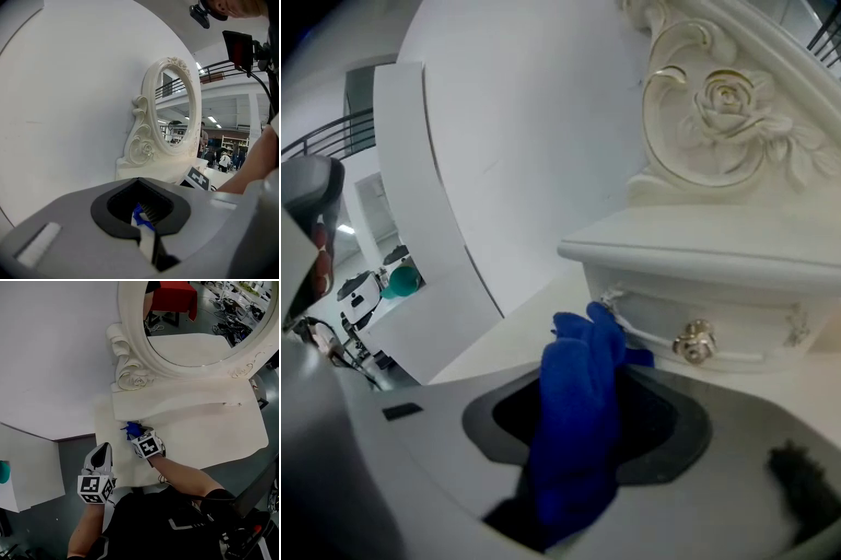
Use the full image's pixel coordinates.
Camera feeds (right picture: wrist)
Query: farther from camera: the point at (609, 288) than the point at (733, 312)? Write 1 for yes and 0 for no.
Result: 1
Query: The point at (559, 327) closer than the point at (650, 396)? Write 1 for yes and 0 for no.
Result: 0
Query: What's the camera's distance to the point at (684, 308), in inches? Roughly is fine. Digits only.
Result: 3
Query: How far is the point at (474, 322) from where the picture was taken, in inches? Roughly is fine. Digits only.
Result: 33
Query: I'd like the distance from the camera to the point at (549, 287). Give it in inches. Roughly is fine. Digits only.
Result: 10
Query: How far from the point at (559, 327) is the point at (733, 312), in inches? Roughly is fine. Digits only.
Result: 4
